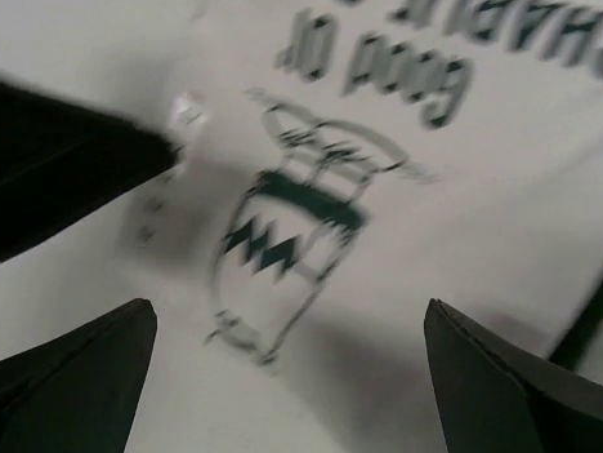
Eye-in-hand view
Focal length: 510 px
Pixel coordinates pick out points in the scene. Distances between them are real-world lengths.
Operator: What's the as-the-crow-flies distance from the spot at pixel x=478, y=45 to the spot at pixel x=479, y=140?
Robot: I get 1.8 in.
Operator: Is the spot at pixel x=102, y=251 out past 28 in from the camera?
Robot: No.
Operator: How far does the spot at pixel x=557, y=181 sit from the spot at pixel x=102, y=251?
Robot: Somewhere around 12.1 in.
